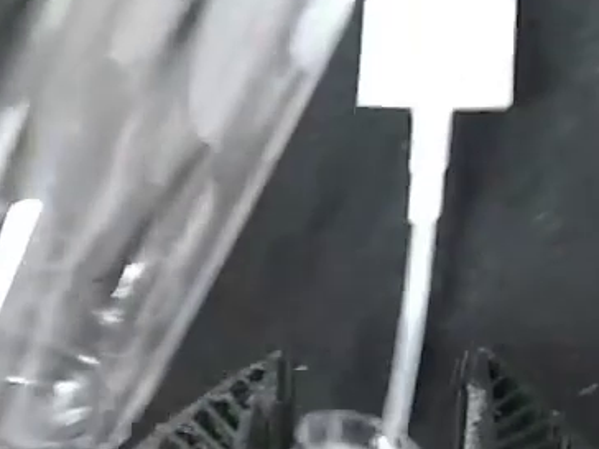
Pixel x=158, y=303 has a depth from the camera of 14.3 cm.
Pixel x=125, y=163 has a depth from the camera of 14.5 cm.
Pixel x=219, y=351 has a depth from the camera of 13.9 cm.
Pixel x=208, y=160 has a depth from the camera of 13.9 cm.
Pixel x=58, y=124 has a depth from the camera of 15.0 cm.
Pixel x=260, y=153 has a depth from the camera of 13.6 cm.
